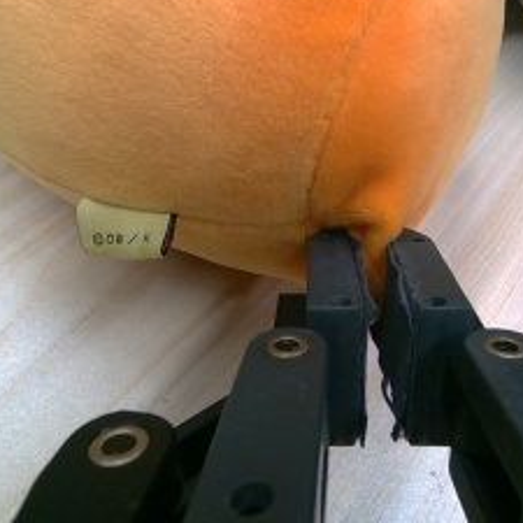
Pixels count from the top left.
The length of the small cream label near (122, 233) is about 0.6 inches.
Looking through the camera, the small cream label near (122, 233) is about 3.4 inches away.
Measured from the camera, the orange soft round cushion near (252, 98) is 3.4 inches away.
